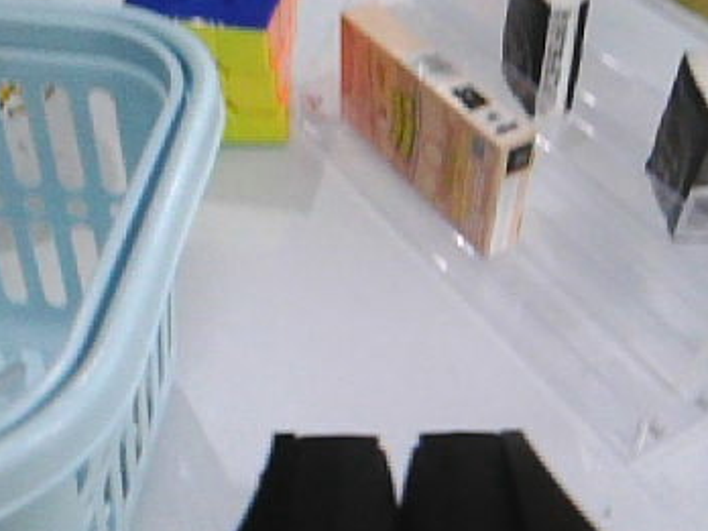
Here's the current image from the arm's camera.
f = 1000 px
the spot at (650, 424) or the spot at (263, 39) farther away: spot at (263, 39)
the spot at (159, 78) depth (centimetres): 38.4
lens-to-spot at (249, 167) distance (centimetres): 61.0
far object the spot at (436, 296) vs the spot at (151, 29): spot at (436, 296)
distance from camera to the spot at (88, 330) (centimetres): 27.6
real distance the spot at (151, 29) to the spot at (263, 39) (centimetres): 18.0
